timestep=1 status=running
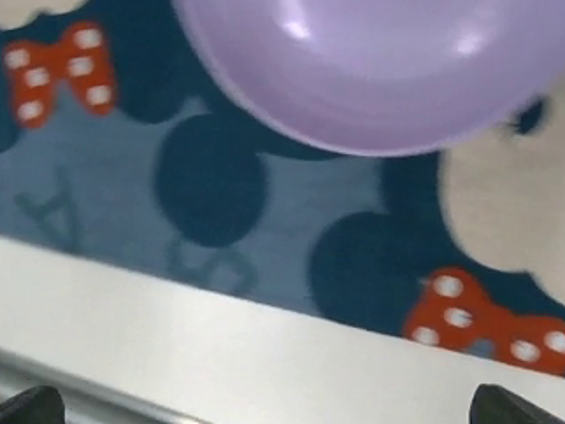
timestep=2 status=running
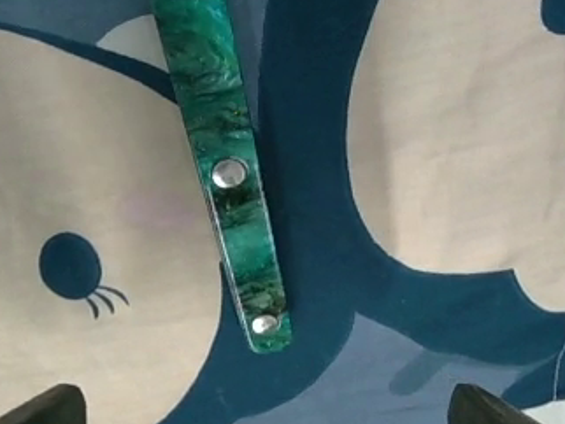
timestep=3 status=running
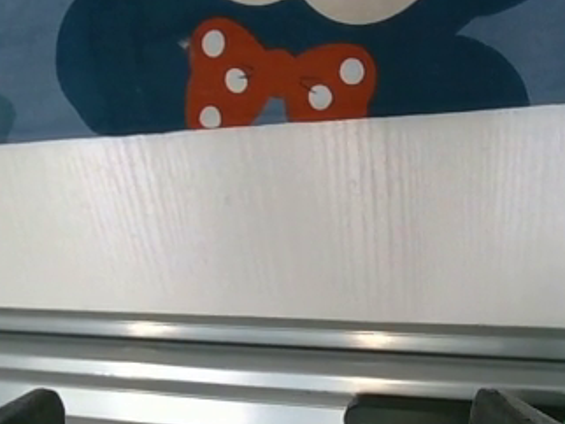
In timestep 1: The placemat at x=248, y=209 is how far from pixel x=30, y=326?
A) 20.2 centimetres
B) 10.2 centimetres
A
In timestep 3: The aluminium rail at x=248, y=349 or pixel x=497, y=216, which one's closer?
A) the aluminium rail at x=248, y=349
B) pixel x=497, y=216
B
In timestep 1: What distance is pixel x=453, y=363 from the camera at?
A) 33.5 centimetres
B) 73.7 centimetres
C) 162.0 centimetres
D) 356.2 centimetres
A
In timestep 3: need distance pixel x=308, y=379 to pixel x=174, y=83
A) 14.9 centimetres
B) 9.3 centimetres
A
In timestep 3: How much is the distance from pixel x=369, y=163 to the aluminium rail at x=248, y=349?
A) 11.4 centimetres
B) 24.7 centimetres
A
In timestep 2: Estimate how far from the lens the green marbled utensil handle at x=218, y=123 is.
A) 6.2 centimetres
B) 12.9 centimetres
B
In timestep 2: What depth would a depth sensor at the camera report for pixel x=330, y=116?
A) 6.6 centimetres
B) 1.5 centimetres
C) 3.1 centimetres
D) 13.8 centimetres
D
